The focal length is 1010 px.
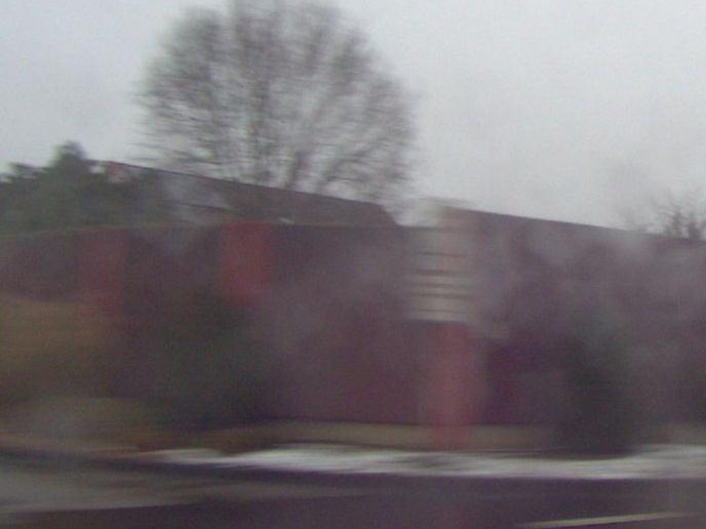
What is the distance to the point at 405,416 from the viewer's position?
1363cm

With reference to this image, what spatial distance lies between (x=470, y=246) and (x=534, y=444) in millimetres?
2661

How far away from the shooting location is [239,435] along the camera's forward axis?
40.3ft

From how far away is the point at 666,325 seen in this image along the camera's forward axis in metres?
15.3

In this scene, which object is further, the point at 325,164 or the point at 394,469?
the point at 325,164

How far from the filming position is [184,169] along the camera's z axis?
1485 inches

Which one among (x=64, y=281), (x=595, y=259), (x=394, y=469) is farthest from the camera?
(x=64, y=281)

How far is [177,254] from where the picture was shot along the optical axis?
601 inches

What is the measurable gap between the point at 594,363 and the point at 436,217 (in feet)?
8.85

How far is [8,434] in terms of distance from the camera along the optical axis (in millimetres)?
13285

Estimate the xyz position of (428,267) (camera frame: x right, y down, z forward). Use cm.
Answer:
(99, 3, 1310)

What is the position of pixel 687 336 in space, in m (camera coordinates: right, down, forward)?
(5.29, 1.07, 15.42)

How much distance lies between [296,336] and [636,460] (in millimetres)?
5014

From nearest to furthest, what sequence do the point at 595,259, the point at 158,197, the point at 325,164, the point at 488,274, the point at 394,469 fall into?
1. the point at 394,469
2. the point at 488,274
3. the point at 595,259
4. the point at 325,164
5. the point at 158,197

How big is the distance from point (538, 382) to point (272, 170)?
22.4 metres

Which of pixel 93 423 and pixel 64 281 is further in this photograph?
pixel 64 281

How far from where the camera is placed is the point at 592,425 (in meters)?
12.5

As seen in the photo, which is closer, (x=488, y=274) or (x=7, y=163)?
(x=488, y=274)

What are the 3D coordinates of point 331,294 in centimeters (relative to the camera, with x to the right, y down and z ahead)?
(-26, 40, 1403)

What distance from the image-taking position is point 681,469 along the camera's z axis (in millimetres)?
11093

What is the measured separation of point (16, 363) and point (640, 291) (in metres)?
9.05

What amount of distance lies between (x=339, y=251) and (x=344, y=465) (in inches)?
145

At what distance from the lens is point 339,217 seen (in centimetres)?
1401
